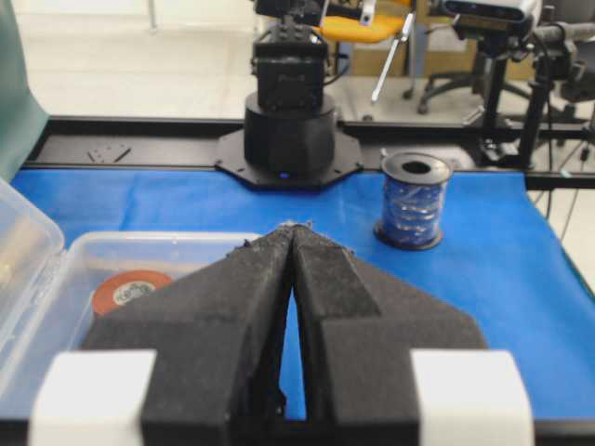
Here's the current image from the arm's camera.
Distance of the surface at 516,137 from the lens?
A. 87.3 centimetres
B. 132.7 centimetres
A

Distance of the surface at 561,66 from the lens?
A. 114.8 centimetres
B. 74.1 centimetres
B

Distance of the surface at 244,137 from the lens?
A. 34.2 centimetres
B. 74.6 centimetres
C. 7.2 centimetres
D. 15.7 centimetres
B

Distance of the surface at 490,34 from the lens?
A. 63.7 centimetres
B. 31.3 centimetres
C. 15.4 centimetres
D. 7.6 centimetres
A

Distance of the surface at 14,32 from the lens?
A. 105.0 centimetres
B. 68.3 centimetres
B

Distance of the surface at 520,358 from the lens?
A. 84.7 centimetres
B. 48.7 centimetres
B

